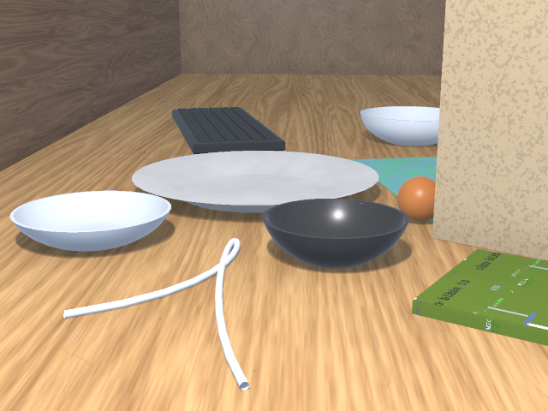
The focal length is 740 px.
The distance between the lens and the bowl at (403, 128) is 103.4 cm.
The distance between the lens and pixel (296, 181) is 84.5 cm.
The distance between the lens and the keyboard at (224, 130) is 110.7 cm.
